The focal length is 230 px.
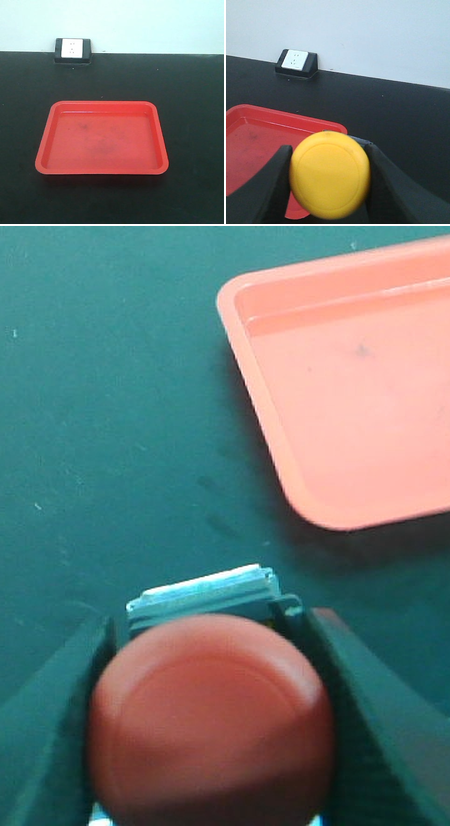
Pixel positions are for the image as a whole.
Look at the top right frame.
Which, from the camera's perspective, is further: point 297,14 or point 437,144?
point 297,14

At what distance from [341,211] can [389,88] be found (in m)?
0.738

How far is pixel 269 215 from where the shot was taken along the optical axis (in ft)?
0.253

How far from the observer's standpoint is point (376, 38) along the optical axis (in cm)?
79.7

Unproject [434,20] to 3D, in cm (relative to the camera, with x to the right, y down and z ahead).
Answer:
(29.5, -28.0, 71.6)

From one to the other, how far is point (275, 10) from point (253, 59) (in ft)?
0.829

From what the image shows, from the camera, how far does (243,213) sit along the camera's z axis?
0.063 metres

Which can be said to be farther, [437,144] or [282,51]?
[282,51]

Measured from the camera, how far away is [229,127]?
598 millimetres

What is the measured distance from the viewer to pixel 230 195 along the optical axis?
74 mm

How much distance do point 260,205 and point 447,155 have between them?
1.808 ft

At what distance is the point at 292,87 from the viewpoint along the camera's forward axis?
80.0 centimetres

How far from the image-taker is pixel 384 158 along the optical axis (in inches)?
4.04

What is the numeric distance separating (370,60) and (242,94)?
18.28 inches

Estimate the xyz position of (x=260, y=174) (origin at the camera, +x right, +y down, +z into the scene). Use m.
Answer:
(-0.029, 0.024, 0.087)

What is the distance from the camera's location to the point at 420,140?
0.582 meters

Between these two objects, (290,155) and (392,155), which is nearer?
(290,155)
